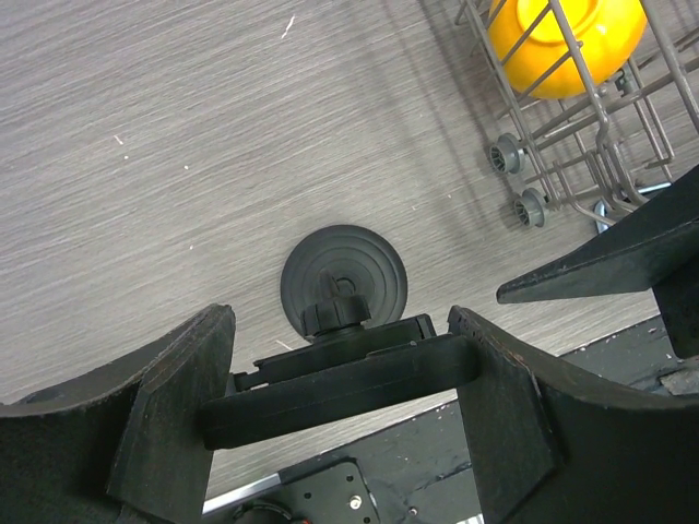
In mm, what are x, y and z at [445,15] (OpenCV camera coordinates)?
(88, -230, 393)

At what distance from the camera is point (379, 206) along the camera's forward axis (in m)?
0.389

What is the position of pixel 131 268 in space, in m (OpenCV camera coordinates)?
(-0.198, 0.004, 0.386)

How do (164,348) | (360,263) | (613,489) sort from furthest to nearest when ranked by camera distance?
(360,263) → (164,348) → (613,489)

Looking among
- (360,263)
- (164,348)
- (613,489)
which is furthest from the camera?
(360,263)

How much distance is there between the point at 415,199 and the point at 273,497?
0.972 feet

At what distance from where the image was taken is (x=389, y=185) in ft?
1.279

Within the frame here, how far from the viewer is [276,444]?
0.384 metres

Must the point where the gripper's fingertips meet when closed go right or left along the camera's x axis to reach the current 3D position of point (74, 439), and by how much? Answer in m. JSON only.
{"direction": "left", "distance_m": 0.036}

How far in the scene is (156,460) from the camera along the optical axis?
0.285ft

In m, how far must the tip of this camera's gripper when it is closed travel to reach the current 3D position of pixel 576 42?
0.204

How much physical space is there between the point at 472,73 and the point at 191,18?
26.4 cm

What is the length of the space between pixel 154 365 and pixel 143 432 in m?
0.016

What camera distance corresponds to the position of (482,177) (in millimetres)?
391

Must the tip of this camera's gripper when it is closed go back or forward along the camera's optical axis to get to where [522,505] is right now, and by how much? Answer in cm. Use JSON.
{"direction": "back", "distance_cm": 6.0}

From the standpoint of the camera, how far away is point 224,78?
15.39 inches

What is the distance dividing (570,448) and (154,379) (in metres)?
0.078

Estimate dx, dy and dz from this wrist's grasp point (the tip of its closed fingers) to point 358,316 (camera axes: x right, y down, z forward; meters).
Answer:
(0.007, 0.003, 0.028)

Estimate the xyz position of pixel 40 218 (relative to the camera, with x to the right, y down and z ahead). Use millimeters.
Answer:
(-282, -41, 386)

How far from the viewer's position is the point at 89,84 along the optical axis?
390mm

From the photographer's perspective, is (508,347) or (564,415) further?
(508,347)

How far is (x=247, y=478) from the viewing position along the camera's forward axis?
15.08 inches

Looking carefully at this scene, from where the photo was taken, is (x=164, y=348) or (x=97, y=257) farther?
(x=97, y=257)

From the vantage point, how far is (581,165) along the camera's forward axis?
0.390 m

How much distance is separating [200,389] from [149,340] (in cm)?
31.0
